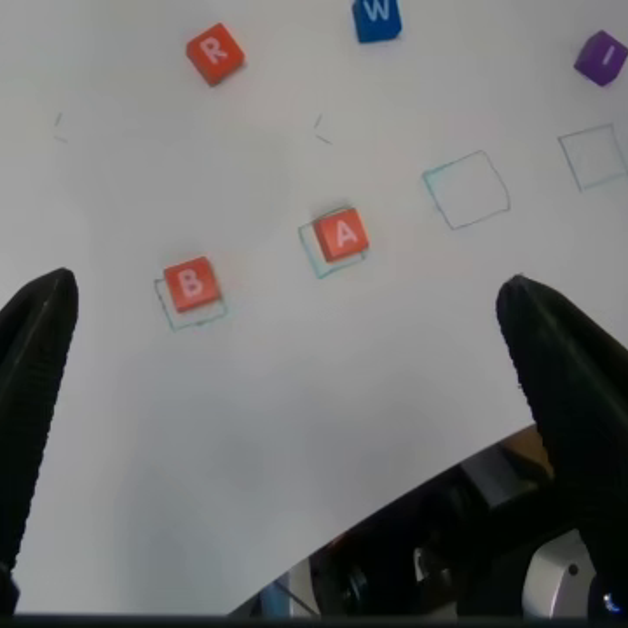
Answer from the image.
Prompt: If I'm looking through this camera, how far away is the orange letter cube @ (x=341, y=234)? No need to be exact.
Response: 40 cm or so.

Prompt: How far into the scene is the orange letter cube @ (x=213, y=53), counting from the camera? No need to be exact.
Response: Roughly 39 cm from the viewpoint.

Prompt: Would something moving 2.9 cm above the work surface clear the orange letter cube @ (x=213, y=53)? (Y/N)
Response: Y

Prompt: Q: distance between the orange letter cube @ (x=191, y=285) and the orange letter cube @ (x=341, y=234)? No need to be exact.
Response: About 11 cm apart.

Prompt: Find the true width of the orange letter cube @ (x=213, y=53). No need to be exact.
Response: Roughly 3 cm.

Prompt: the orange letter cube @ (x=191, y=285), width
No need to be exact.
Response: I'd estimate 3 cm.

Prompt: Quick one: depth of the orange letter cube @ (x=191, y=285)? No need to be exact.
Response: Around 38 cm.

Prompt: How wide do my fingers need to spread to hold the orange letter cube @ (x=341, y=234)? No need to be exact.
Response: I'd put it at 3 cm.

